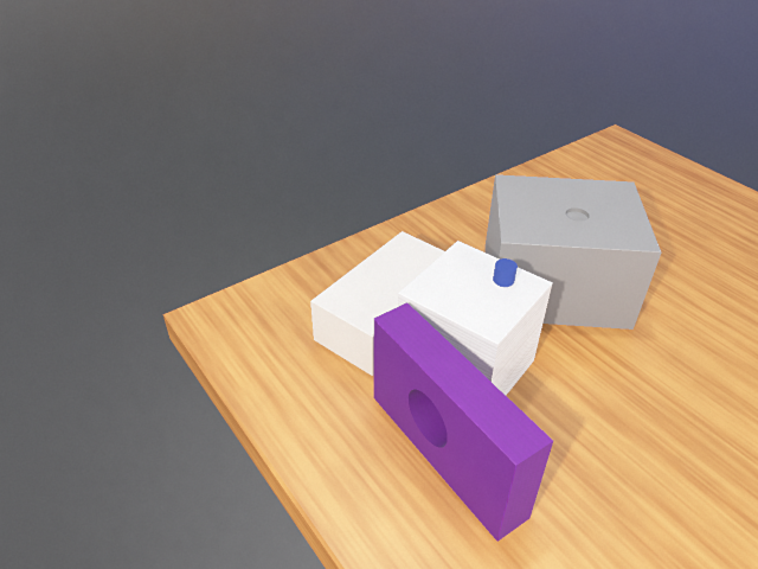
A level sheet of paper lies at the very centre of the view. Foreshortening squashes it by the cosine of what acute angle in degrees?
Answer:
approximately 49 deg
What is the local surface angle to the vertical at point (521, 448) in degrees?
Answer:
approximately 90 deg
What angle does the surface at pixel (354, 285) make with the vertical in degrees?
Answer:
approximately 90 deg
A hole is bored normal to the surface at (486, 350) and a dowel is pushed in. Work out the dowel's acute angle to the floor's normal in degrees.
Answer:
approximately 90 deg
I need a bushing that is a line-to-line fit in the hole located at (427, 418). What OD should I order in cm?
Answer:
approximately 4 centimetres
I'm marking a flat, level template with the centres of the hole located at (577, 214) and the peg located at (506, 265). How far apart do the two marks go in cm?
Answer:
approximately 10 centimetres
